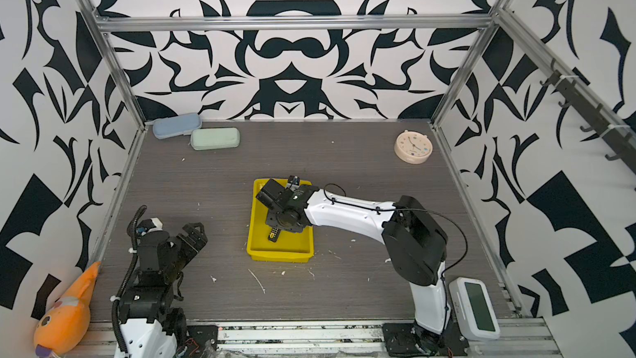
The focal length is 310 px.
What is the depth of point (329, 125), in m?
1.268
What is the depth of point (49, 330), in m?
0.693
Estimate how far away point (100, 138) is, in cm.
102.5
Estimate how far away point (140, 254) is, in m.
0.600
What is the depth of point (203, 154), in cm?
113.9
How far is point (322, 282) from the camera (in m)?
0.855
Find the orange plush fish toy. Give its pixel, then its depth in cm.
(62, 326), 68.9 cm
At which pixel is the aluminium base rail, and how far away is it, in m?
(238, 341), 0.765 m
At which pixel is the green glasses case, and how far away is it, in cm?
(206, 138), 114.3 cm
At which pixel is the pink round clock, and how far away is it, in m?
(411, 147), 1.121 m
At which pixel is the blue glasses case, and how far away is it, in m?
(170, 126), 1.190 m
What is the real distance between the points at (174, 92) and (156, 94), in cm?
6.8
